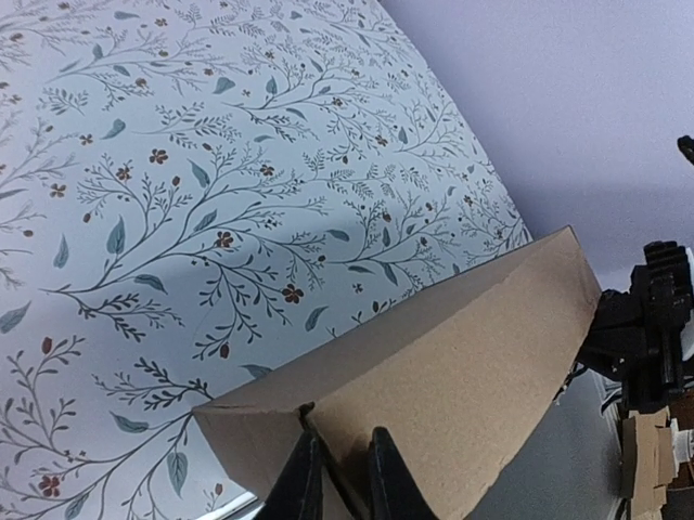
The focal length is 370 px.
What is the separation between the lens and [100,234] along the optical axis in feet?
0.780

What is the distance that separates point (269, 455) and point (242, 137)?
302 millimetres

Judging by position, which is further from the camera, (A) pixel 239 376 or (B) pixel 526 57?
(B) pixel 526 57

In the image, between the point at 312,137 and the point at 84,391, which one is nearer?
the point at 84,391

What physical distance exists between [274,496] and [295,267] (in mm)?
265

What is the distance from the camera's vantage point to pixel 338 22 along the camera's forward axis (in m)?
0.534

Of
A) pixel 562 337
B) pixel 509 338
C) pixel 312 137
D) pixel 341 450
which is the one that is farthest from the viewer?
pixel 312 137

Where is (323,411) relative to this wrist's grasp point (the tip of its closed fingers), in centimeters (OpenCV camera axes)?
(-0.6, -1.0, 0.1)

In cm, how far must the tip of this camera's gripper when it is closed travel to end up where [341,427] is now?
0.6

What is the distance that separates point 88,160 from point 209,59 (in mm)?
189

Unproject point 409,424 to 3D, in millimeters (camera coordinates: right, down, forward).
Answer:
(20, 51, 102)

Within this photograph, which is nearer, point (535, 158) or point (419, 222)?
point (419, 222)

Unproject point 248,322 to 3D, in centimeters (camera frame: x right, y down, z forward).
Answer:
(-7.4, 5.3, 28.1)

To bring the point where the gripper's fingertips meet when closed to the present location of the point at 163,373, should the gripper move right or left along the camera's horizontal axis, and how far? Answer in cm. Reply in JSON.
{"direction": "left", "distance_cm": 12.7}

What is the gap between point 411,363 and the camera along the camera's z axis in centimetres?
11.6

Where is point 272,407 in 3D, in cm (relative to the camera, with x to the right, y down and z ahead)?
(-2.3, 5.0, 11.1)

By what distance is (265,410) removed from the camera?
11.3 centimetres

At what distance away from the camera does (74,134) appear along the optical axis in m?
0.247

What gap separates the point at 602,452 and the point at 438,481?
2.292 feet

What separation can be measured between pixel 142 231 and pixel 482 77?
0.661 meters

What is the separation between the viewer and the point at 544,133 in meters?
0.584

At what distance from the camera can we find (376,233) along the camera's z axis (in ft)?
1.286

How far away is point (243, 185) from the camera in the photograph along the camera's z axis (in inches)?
12.77

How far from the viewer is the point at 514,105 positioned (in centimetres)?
60.9

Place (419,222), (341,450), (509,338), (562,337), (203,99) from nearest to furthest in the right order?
(341,450) < (509,338) < (562,337) < (203,99) < (419,222)

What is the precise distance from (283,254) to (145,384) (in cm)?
15.9

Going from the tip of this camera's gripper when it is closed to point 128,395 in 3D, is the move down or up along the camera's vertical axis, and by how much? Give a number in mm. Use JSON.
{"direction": "down", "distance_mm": 44}
